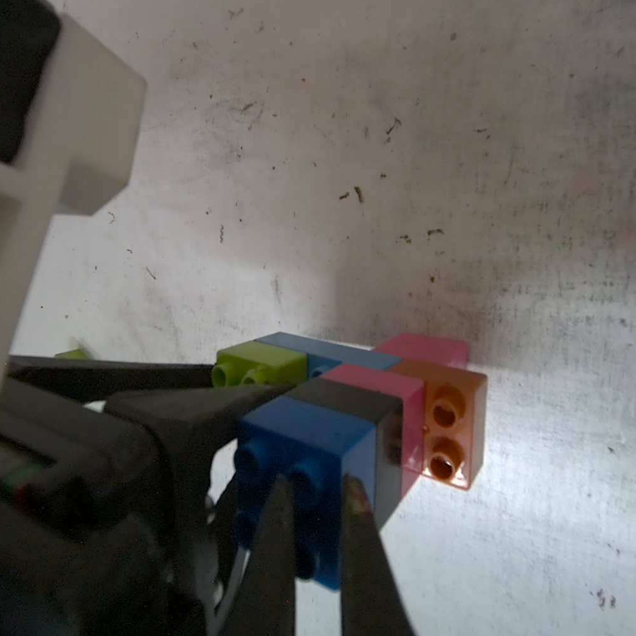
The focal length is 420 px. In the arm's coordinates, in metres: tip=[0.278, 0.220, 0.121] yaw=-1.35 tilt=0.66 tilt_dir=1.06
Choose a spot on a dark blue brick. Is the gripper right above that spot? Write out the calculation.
Dark blue brick: pixel (294, 436)
Where the gripper would land: (322, 509)
Error right in the image ≈ -0.007 m
Error up in the image ≈ 0.015 m
Image right, in the arm's axes = (cos(yaw), sin(yaw)) = (cos(-1.35), sin(-1.35)) = (0.219, -0.976)
Image up, in the arm's axes = (-sin(yaw), cos(yaw)) = (0.976, 0.219)
Move = error right × image right + error up × image up = -0.007 × (0.219, -0.976) + 0.015 × (0.976, 0.219) = (0.013, 0.010) m
New position = tip + move = (0.278, 0.220) + (0.013, 0.010) = (0.291, 0.230) m
Distance to move = √(0.013² + 0.010²) = 0.016 m
Lined up (within 0.02 m)? 0.016 < 0.02, so yes
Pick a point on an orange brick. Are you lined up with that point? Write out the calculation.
Orange brick: pixel (450, 423)
Where the gripper would land: (322, 509)
Error right in the image ≈ 0.014 m
Error up in the image ≈ 0.001 m
Image right, in the arm's axes = (cos(yaw), sin(yaw)) = (cos(-1.35), sin(-1.35)) = (0.219, -0.976)
Image up, in the arm's axes = (-sin(yaw), cos(yaw)) = (0.976, 0.219)
Move = error right × image right + error up × image up = 0.014 × (0.219, -0.976) + 0.001 × (0.976, 0.219) = (0.004, -0.013) m
New position = tip + move = (0.278, 0.220) + (0.004, -0.013) = (0.282, 0.207) m
Distance to move = √(0.004² + (-0.013)²) = 0.014 m
Lined up (within 0.02 m)? 0.014 < 0.02, so yes
